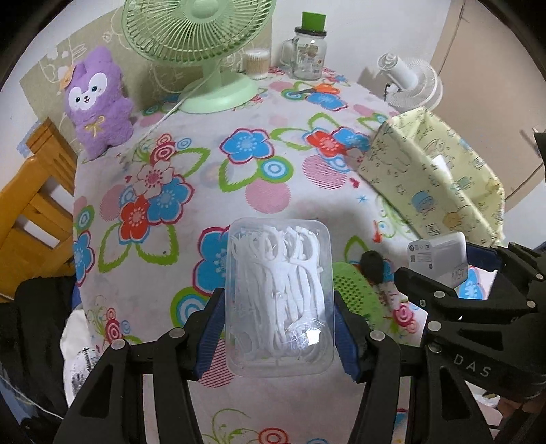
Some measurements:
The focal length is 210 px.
Relative to the camera, the small black knob seen at column 371, row 263 sits at a depth of 22 cm.
The distance between the lens and the point at column 241, row 369 is 10 cm.
The depth of the cotton swab jar seen at column 258, row 61 is 35 cm.
The distance from the camera to the flowered tablecloth seen at column 163, row 191 is 25 cm.
